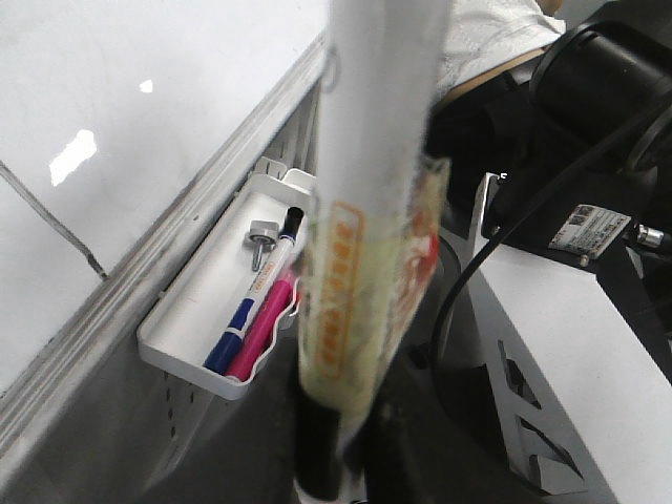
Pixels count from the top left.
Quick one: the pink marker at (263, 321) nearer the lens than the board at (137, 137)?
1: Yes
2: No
2
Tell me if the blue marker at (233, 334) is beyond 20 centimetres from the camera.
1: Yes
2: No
1
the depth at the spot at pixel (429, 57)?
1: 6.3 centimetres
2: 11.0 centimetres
1
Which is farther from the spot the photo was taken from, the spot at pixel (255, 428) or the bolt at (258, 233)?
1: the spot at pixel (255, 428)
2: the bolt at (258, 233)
2
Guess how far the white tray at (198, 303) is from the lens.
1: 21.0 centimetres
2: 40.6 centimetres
2
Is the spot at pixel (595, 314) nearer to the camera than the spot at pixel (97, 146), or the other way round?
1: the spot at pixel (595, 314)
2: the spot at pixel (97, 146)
2
